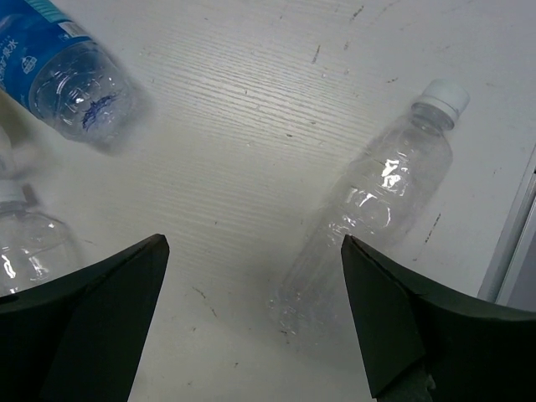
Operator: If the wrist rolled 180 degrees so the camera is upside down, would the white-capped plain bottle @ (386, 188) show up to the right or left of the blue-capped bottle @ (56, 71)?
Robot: left
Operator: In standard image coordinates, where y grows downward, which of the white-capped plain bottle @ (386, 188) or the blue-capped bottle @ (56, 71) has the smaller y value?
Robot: the blue-capped bottle
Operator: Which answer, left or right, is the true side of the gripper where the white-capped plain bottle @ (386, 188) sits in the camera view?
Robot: right
